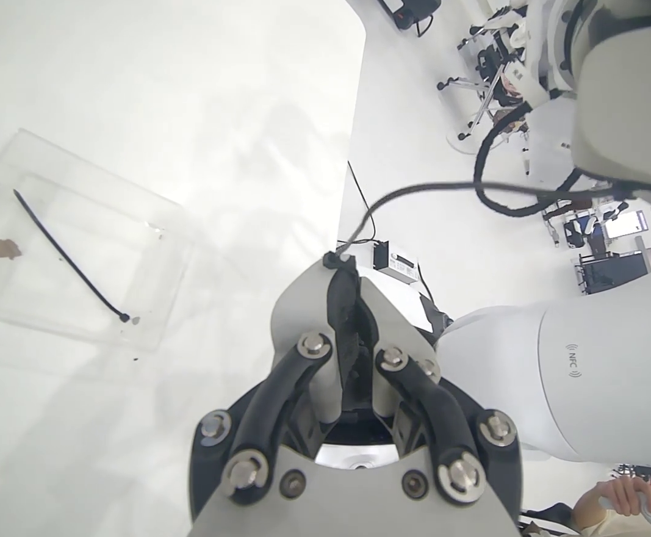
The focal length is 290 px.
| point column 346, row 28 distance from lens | 18.8 inches. |
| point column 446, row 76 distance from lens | 102.1 inches. |
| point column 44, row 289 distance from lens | 7.1 inches. |
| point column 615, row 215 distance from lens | 149.2 inches. |
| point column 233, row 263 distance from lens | 10.4 inches. |
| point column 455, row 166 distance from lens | 92.2 inches. |
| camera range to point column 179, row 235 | 9.4 inches. |
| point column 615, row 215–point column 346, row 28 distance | 213.5 inches. |
